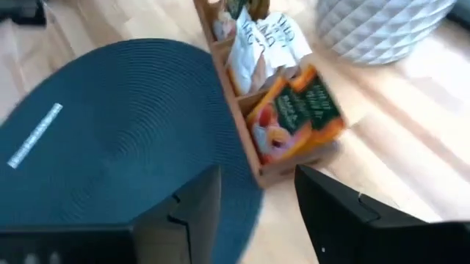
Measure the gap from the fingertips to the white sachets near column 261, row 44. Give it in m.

0.156 m.

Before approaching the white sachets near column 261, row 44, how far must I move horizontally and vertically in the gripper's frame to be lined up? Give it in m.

0.011 m to the right, 0.055 m up.

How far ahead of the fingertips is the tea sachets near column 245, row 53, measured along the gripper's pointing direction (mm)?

146 mm.

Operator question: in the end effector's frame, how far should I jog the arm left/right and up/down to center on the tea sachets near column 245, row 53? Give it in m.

0.004 m to the left, 0.047 m up.

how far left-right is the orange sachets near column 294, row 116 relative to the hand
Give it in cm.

3.8 cm to the right.

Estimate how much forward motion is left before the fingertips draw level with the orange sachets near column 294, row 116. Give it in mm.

102 mm.

